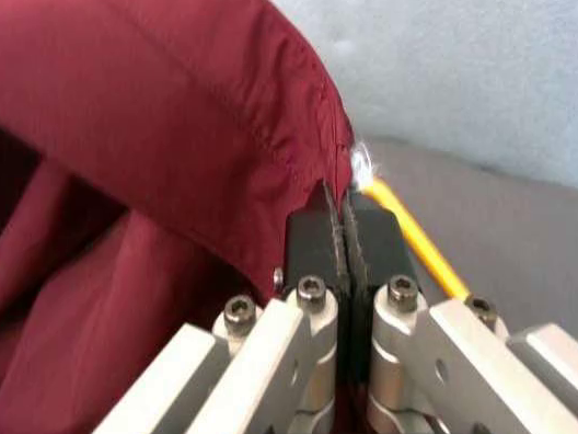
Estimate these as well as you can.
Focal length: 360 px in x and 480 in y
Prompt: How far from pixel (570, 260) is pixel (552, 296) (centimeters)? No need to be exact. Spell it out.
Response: Four centimetres.

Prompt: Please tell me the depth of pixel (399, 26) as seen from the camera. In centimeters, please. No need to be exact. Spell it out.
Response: Forty centimetres.

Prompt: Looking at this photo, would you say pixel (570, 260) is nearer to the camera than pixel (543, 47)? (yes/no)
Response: Yes.

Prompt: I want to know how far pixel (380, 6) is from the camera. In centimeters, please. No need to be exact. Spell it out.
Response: Thirty-nine centimetres.

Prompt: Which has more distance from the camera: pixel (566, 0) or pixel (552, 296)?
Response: Pixel (566, 0).

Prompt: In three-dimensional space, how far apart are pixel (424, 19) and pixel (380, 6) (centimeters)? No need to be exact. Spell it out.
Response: Five centimetres.

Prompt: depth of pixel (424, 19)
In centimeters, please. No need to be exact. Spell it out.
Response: Thirty-eight centimetres.

